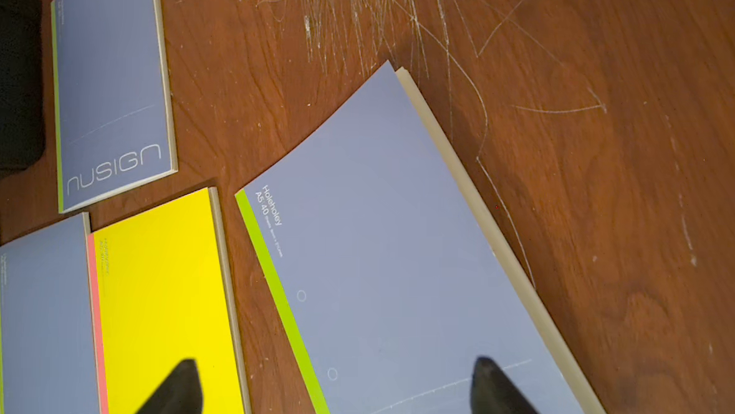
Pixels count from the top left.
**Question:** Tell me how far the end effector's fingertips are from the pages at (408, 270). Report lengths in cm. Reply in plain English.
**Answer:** The distance separating the pages at (408, 270) from the fingertips is 15.8 cm.

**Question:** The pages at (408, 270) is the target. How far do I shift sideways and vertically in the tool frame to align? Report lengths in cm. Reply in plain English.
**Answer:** The alignment correction needed for the pages at (408, 270) in the gripper frame is 3.7 cm right and 8.3 cm down.

